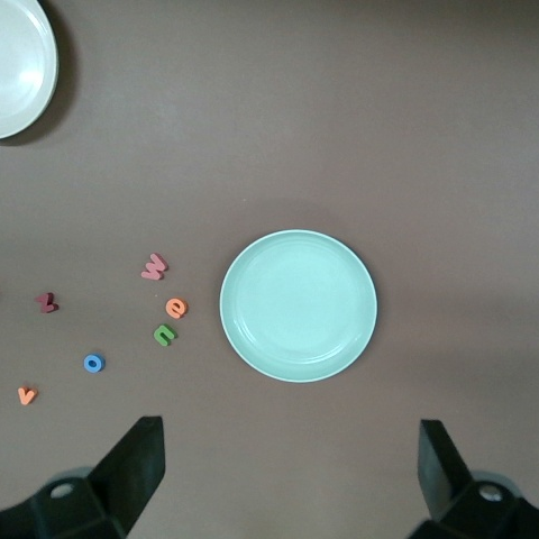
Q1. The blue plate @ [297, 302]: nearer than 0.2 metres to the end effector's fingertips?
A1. No

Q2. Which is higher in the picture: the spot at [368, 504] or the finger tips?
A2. The finger tips

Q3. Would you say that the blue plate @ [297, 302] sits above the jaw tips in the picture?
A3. Yes

